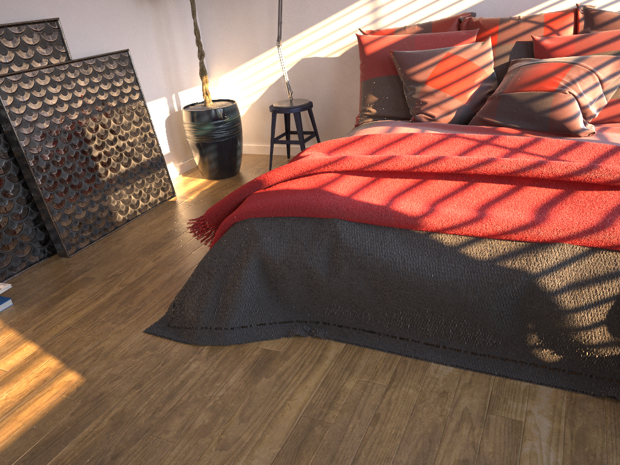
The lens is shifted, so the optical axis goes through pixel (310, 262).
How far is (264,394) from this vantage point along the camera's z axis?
1.91 metres

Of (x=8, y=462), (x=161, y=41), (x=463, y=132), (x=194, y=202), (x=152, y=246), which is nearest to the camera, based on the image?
(x=8, y=462)

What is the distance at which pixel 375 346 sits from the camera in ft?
6.82

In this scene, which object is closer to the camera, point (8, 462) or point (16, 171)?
point (8, 462)

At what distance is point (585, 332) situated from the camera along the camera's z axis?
5.65 feet

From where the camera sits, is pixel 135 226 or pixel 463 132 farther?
pixel 135 226

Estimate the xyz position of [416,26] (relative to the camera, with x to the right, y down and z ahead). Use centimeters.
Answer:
(69, -154, 350)

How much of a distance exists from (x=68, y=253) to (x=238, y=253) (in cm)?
142

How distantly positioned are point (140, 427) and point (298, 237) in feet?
2.94

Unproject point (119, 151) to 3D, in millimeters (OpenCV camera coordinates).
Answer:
(-1227, -715, 3454)

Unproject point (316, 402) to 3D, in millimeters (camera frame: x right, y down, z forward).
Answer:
(22, 484, 1850)

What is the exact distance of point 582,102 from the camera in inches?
103

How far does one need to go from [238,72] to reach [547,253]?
3.40m

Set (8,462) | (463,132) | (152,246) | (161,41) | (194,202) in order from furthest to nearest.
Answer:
(161,41)
(194,202)
(152,246)
(463,132)
(8,462)

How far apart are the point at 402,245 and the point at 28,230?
2204 mm

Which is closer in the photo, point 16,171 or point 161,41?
point 16,171

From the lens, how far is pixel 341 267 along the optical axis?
2.02 m

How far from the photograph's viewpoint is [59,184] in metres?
3.06

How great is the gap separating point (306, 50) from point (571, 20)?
1.86 meters

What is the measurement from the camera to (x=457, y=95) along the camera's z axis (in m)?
2.99

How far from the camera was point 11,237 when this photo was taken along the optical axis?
293 cm

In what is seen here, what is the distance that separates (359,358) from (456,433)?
1.60ft

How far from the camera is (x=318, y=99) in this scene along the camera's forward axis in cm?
427
